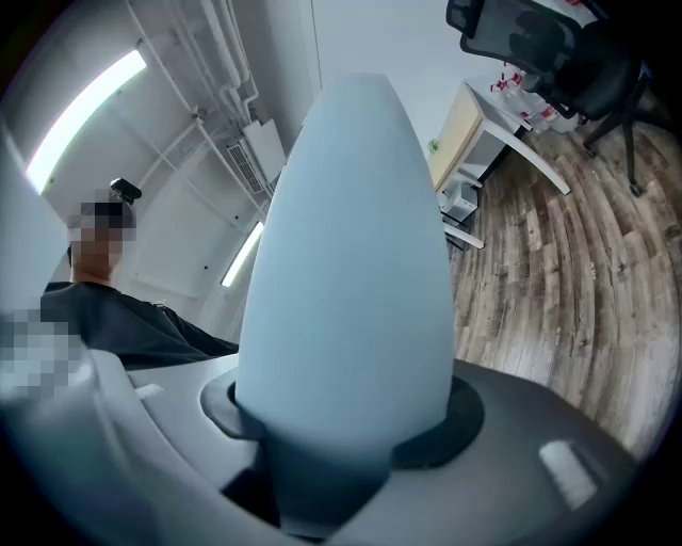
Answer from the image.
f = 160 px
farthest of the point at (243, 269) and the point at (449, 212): The point at (243, 269).
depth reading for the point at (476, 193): 1.8 m.
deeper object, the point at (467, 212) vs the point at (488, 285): The point at (467, 212).
